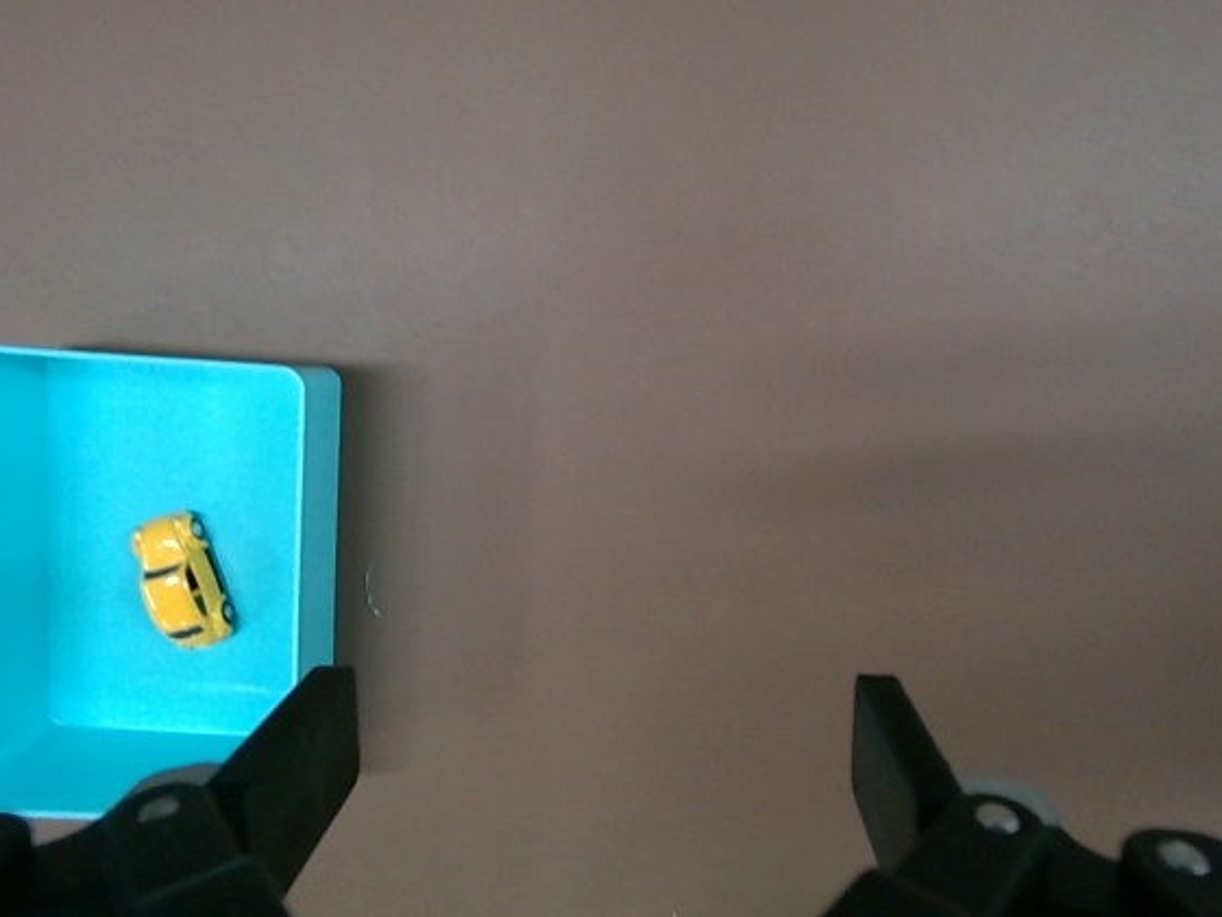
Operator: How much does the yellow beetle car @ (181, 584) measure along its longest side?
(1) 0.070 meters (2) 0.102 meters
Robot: 2
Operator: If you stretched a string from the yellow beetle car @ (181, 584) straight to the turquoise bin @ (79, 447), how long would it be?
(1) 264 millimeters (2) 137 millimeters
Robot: 2
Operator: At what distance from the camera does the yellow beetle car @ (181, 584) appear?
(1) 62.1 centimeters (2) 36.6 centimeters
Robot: 1
